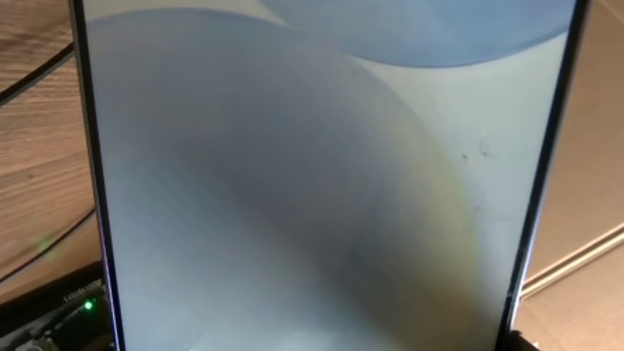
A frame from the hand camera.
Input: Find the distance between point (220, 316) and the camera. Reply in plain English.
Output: Looks like 8.0 cm.
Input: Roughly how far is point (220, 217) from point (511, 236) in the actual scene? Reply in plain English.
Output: They're about 5.0 cm apart.
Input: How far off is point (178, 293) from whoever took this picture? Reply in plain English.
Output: 7.8 cm.
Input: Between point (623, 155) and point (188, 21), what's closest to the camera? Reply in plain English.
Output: Point (188, 21), by the look of it.
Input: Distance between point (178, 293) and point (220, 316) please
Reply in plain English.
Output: Around 0.9 cm, point to point.
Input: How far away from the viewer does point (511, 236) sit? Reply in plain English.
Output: Roughly 7.8 cm.
